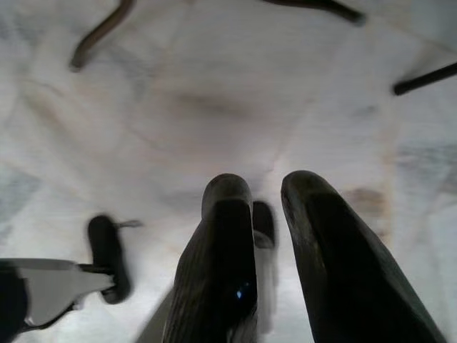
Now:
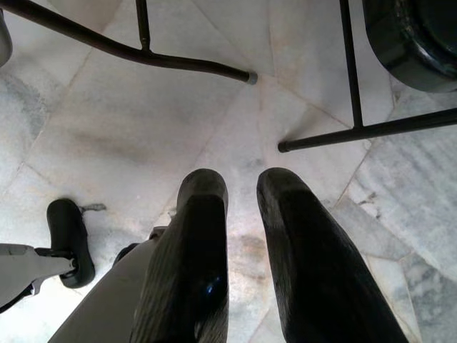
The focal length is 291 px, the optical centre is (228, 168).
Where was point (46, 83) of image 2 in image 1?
[146, 48]
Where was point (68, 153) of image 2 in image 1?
[171, 115]
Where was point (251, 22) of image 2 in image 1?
out of view
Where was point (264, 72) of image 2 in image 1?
[372, 12]
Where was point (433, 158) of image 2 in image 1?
out of view
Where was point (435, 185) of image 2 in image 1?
out of view
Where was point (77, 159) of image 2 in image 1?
[180, 120]
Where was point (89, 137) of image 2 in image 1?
[191, 97]
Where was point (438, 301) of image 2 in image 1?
out of view
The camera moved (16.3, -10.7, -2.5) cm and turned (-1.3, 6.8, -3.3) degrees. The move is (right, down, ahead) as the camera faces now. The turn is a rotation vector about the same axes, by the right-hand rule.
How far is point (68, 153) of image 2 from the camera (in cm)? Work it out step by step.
Match in image 1: (171, 115)
Lens distortion: small
Corrected for the turn = (171, 115) rotated by (1.3, -6.8, 3.3) degrees = (137, 102)
Shift in x = 137 − 68 = 69 px
Pixels from centre = 137 − 228 = -91 px
Depth = (focal length × move right − pixels from centre × move ahead) ÷ shift = (291 × 16.3 − (-91) × (-2.5)) ÷ 69 = (4743.3 − 227.5) ÷ 69 = 4515.8 ÷ 69 = 65.4 cm
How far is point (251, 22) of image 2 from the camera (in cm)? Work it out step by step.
Match in image 1: out of view, so can't triangulate
Estimated depth ≈ 64.2 cm
